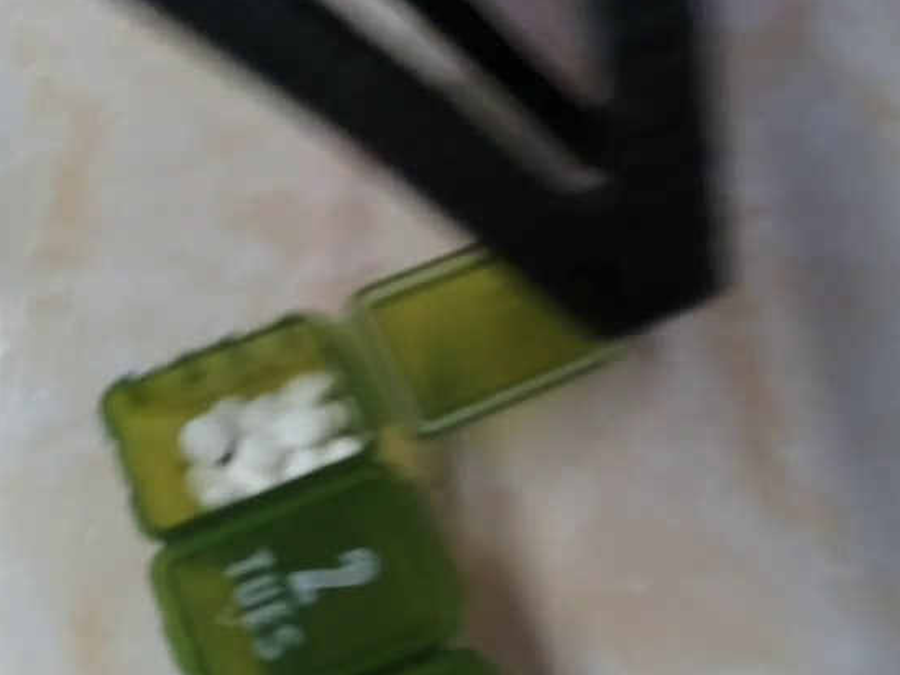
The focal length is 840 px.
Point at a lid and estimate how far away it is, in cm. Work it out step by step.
Pixel: (319, 585)
Edges: (172, 648), (436, 533)
Size in the image = sqrt((436 - 172)^2 + (648 - 533)^2) = 288 px
Physical size ≈ 4.0 cm
Distance from the camera = focal length * physical size / size in the image = 840 * 4.0 / 288 = 11.7 cm
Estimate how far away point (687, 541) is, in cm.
14.4
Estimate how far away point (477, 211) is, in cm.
7.3
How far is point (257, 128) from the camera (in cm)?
17.6
